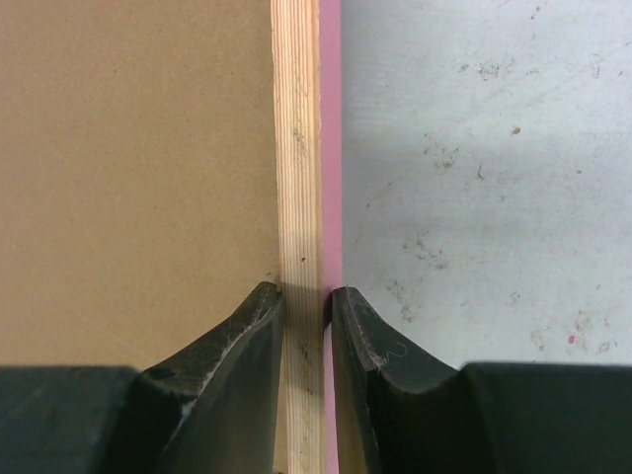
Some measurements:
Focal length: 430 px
From where this photo was taken, how far away is the spot at pixel (x=80, y=429), in millimeters? Just the number. Answer: 30
The spot at pixel (x=503, y=214) — depth, in millimeters? Just the number. Answer: 246
For this image, determine the depth of the spot at pixel (x=611, y=337). I need it in millimeters. Just the number. Answer: 257
Could you estimate how far the spot at pixel (x=227, y=339) is from the camera, in millimeters? Just the number. Answer: 90
How far is the spot at pixel (x=568, y=89) to the spot at pixel (x=421, y=165), in millimeters? Just the number. Answer: 87
Depth reading at the spot at pixel (x=421, y=165), in millimeters? Just the number. Answer: 244
